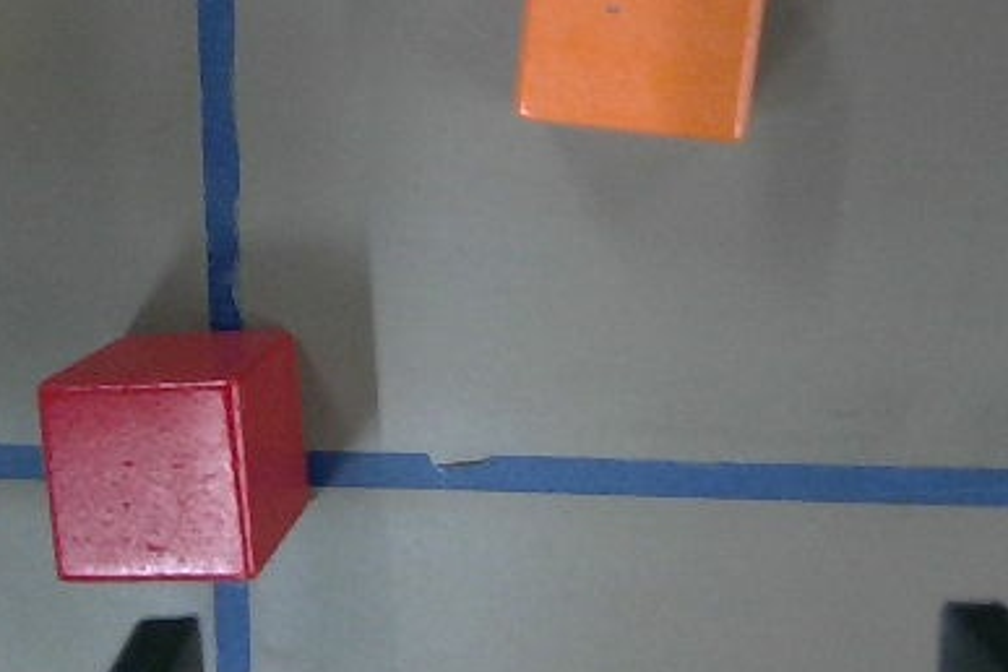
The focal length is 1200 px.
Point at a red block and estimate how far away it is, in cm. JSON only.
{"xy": [170, 433], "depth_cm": 27.7}
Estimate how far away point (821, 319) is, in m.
0.303
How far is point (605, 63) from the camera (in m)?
0.255
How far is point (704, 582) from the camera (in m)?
0.314
